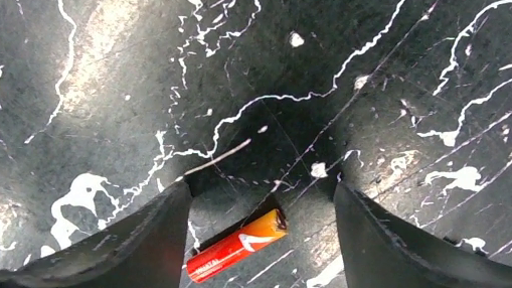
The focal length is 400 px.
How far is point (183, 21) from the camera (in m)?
0.13
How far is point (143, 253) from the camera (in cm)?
9.4
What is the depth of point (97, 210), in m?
0.16
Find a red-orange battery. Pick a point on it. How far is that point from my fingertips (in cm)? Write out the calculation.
Where the fingertips would meet: at (263, 193), depth ≈ 14.9 cm
Red-orange battery: at (268, 229), depth ≈ 15.1 cm
Forward = object depth − fingertip depth = 15.1 − 14.9 = 0.2 cm
Right of the fingertips ≈ 0.2 cm
Down from the fingertips ≈ 1.4 cm
Distance = √(forward² + right² + down²) = √(0.2² + 0.2² + 1.4²) = 1.4 cm
